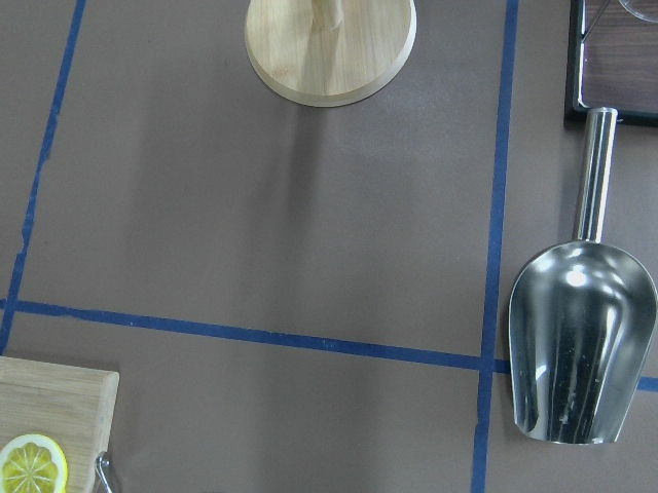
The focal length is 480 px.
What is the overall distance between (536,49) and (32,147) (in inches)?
17.95

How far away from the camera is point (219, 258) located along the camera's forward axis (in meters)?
0.40

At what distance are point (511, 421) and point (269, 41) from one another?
0.37 metres

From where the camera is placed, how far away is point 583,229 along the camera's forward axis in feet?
1.08

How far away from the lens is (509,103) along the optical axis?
39.8cm

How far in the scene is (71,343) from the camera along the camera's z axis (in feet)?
1.31

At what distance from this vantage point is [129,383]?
38.9cm

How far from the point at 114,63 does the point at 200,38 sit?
0.08m

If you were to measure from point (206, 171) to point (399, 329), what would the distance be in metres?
0.21

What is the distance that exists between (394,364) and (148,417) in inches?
7.95

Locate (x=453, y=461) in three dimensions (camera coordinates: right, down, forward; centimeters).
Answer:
(9.2, 16.2, 35.5)

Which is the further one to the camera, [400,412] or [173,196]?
[173,196]

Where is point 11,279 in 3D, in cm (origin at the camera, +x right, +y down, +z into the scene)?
(-27.9, 3.1, 41.5)

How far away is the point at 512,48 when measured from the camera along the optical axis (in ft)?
1.33

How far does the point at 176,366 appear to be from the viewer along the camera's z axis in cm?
38.8

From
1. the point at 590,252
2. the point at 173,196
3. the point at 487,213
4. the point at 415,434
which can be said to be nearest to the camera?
the point at 590,252

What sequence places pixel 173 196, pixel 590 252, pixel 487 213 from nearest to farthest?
pixel 590 252 → pixel 487 213 → pixel 173 196

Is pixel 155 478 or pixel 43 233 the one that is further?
pixel 43 233

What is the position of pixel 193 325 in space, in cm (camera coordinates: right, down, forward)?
(-11.3, 6.6, 39.2)

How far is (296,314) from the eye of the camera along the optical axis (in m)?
0.39

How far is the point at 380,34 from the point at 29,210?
1.141ft

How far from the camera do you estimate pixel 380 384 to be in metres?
0.37

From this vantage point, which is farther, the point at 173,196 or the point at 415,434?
the point at 173,196
